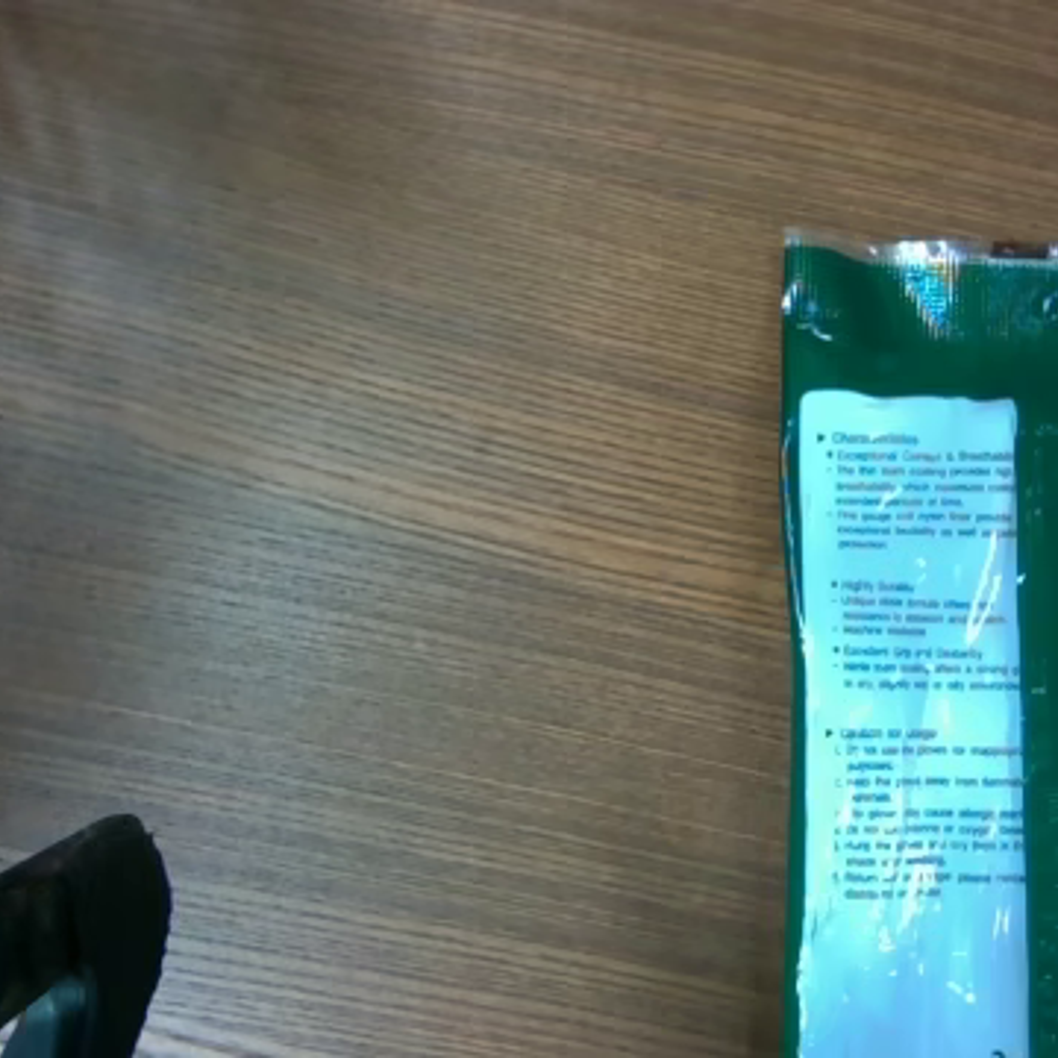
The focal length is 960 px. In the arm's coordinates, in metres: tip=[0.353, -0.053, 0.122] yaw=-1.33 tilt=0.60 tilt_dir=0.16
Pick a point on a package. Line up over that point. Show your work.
Package: at (1050, 456)
Going straight down, the gripper lands at: (628, 754)
Gap right in the image ≈ 0.101 m
Gap up in the image ≈ 0.071 m
Image right, in the arm's axes = (cos(yaw), sin(yaw)) = (cos(-1.33), sin(-1.33)) = (0.238, -0.971)
Image up, in the arm's axes = (-sin(yaw), cos(yaw)) = (0.971, 0.238)
Move = gap right × image right + gap up × image up = 0.101 × (0.238, -0.971) + 0.071 × (0.971, 0.238) = (0.093, -0.081) m
Target = tip + move = (0.353, -0.053) + (0.093, -0.081) = (0.446, -0.134) m
Length of the move = √(0.093² + (-0.081)²) = 0.123 m
Lined up to begin with (within 0.02 m)? 0.123 ≥ 0.02, so no
